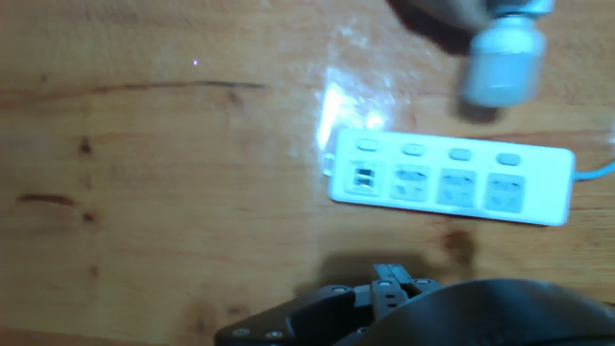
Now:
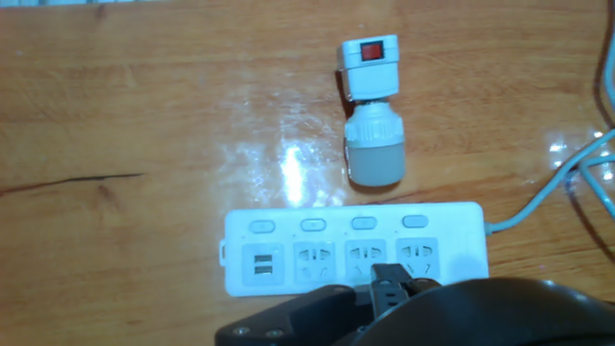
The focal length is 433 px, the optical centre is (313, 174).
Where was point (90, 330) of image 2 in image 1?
[211, 210]
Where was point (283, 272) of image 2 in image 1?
[381, 187]
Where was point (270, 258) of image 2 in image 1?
[370, 173]
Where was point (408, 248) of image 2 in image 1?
[498, 182]
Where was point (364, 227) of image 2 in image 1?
[460, 158]
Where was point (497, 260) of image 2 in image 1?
[575, 206]
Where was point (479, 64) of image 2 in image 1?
[598, 19]
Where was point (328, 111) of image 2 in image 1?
[442, 48]
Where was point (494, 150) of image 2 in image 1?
[596, 105]
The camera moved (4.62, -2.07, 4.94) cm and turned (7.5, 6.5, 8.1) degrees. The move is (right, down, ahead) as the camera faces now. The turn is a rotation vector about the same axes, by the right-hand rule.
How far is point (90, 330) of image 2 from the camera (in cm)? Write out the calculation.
Same point in image 1: (211, 210)
Lens distortion: small
With the camera's turn undone = (211, 210) rotated by (-7.5, -6.5, -8.1) degrees = (165, 289)
Disparity in x = 165 - 90 = 75 px
Pixels from centre = 165 - 313 = -148 px
Depth = (focal length · move right - pixels from centre · move ahead) / disparity = (433 · 4.62 - (-148) · 4.94) / 75 = (2000.46 - (-731.12)) / 75 = 2731.58 / 75 = 36.4 cm
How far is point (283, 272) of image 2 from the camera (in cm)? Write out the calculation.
Same point in image 1: (381, 187)
Lens distortion: small
With the camera's turn undone = (381, 187) rotated by (-7.5, -6.5, -8.1) degrees = (337, 237)
Disparity in x = 337 - 283 = 54 px
Pixels from centre = 337 - 313 = 24 px
Depth = (focal length · move right - pixels from centre · move ahead) / disparity = (433 · 4.62 - 24 · 4.94) / 54 = (2000.46 - 118.56) / 54 = 1881.9 / 54 = 34.9 cm
